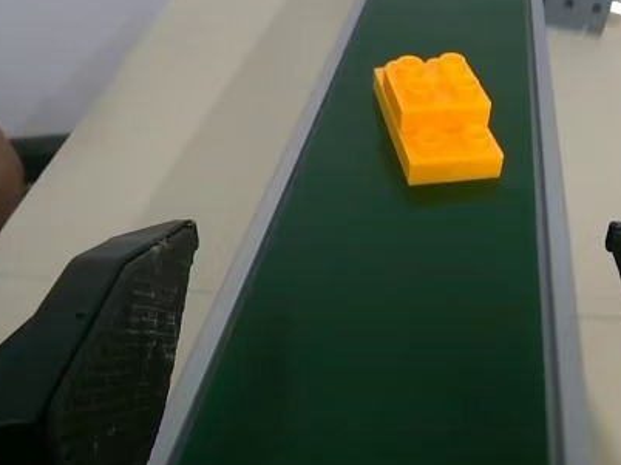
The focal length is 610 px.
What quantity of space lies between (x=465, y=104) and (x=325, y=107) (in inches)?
2.14

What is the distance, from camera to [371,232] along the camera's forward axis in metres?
0.18

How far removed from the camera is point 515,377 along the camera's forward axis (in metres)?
0.14

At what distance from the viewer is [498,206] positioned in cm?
18.3

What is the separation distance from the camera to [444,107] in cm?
19.4

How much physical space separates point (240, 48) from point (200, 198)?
0.15m

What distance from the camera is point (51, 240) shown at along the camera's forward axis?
0.30m

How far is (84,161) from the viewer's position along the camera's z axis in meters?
0.34

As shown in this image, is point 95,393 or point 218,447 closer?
point 95,393

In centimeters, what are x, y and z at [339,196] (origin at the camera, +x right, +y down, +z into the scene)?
(0.9, -1.1, 19.0)

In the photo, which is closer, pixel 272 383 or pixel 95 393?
pixel 95 393

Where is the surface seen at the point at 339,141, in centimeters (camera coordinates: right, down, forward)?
(1.0, -3.1, 20.9)

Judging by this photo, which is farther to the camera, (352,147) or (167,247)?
(352,147)

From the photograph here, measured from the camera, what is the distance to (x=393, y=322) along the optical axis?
156 mm

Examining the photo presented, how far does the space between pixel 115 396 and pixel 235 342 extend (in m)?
0.08

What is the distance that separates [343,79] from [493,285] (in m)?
0.11

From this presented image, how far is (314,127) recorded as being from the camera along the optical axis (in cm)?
21.6

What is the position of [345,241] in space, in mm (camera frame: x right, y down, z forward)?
(10, 3, 177)

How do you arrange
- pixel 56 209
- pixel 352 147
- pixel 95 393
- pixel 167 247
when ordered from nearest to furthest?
pixel 95 393 → pixel 167 247 → pixel 352 147 → pixel 56 209

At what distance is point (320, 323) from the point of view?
0.16 meters

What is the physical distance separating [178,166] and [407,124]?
171mm

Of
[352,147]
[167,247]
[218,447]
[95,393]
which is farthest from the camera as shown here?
[352,147]
